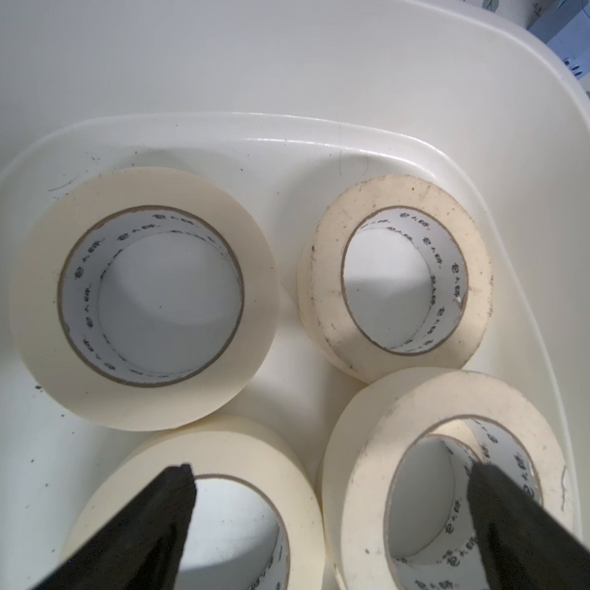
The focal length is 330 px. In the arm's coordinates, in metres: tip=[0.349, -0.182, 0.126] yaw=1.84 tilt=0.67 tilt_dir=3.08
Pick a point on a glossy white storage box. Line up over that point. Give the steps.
Glossy white storage box: at (571, 215)
Going straight down, the gripper lands at: (280, 412)
Error right in the picture: about 0.147 m
Error up in the picture: about 0.103 m
Picture right, in the arm's axes = (cos(yaw), sin(yaw)) = (cos(1.84), sin(1.84)) = (-0.266, 0.964)
Picture up, in the arm's axes = (-sin(yaw), cos(yaw)) = (-0.964, -0.266)
Move = error right * picture right + error up * picture up = 0.147 * (-0.266, 0.964) + 0.103 * (-0.964, -0.266) = (-0.138, 0.114) m
New position = tip + move = (0.349, -0.182) + (-0.138, 0.114) = (0.211, -0.068) m
Length of the move = sqrt((-0.138)^2 + 0.114^2) = 0.179 m
Lined up before the move (within 0.02 m)? 0.179 >= 0.02, so no
